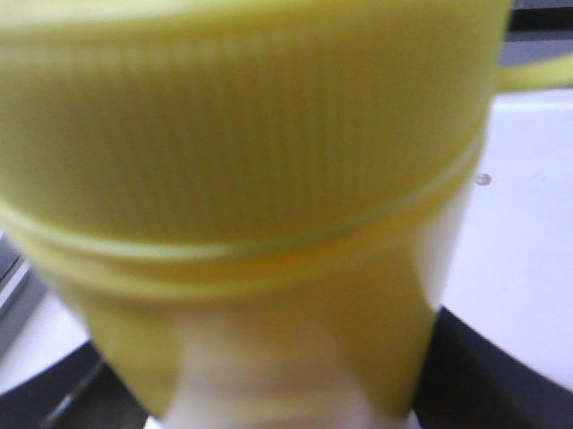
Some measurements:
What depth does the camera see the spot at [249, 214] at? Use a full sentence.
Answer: The spot at [249, 214] lies at roughly 60 millimeters from the camera.
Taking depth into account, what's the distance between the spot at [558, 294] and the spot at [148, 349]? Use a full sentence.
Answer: Taking depth into account, the spot at [558, 294] and the spot at [148, 349] are 197 millimeters apart.
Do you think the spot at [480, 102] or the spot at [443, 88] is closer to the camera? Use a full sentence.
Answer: Between the spot at [480, 102] and the spot at [443, 88], the one that comes first in depth is the spot at [443, 88].
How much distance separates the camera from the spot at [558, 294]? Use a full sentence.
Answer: In this image, the depth of the spot at [558, 294] is roughly 197 millimeters.
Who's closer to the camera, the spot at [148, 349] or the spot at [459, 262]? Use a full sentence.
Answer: Of the two, the spot at [148, 349] and the spot at [459, 262], the one nearest the camera is the spot at [148, 349].
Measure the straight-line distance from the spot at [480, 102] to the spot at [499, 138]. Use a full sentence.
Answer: The straight-line distance between the spot at [480, 102] and the spot at [499, 138] is 112 millimeters.
